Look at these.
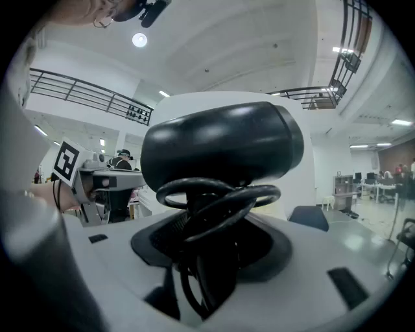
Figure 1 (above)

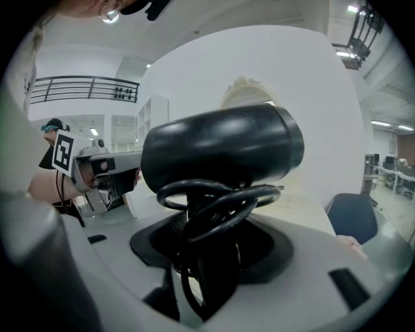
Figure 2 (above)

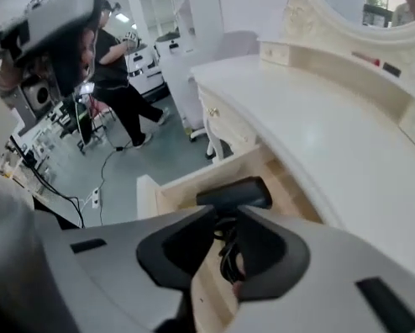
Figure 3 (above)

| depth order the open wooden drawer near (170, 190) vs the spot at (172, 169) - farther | The spot at (172, 169). |
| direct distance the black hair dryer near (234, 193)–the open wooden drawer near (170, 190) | 10.7 cm. |
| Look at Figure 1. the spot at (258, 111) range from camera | 7.3 cm. |
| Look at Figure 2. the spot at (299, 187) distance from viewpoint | 45.7 cm. |
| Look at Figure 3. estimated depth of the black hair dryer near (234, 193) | 20.5 cm. |
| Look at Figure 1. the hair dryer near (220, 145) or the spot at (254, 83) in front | The hair dryer near (220, 145). |
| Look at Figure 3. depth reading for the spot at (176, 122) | 155.4 cm. |
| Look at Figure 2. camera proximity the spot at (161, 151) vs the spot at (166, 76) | The spot at (161, 151). |
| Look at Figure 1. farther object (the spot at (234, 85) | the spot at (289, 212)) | The spot at (234, 85). |
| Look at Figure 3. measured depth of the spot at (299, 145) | 15.4 cm. |
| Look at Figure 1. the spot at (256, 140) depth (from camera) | 7.0 cm. |
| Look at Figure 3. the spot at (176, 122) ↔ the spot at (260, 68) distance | 136.4 cm. |
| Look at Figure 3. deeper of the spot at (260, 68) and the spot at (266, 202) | The spot at (260, 68). |
